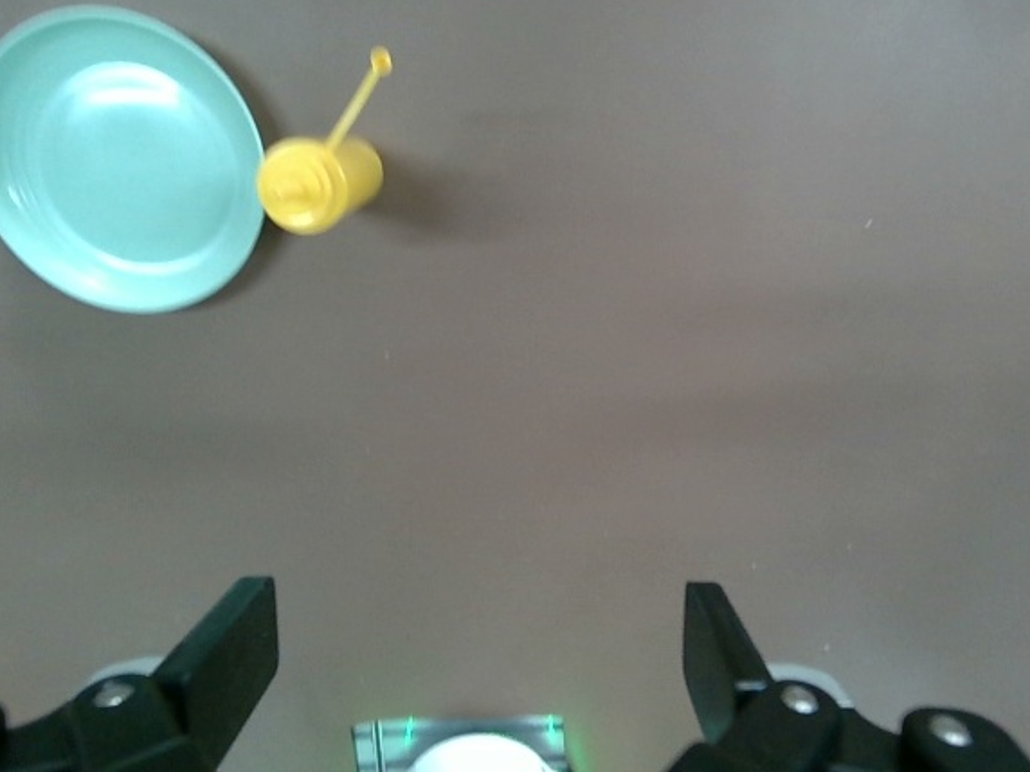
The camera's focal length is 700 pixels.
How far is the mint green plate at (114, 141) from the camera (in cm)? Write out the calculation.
Physical size ~ 20.0 cm
Edge pixels: (113, 9), (113, 308)
Size in the image = 308 - 9 = 299 px
Distance = focal length * physical size / size in the image = 700 * 20.0 / 299 = 46.8 cm
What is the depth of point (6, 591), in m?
0.591
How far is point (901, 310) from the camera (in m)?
0.545
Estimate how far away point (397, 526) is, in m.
0.585
